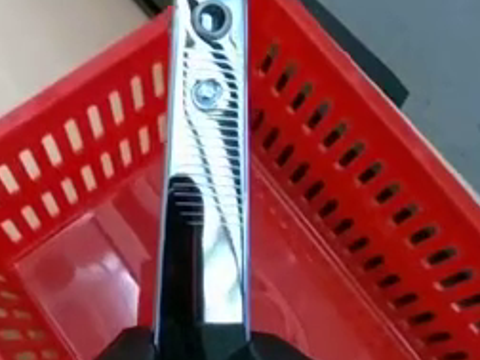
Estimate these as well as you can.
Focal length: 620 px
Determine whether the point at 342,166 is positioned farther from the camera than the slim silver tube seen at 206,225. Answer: yes
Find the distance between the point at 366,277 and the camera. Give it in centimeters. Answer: 20.0 centimeters
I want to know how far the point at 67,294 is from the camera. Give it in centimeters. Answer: 18.7 centimeters
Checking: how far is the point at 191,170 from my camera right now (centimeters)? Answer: 10.4 centimeters
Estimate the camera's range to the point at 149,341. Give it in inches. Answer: 3.7 inches
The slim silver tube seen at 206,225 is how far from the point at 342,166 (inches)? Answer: 3.5 inches
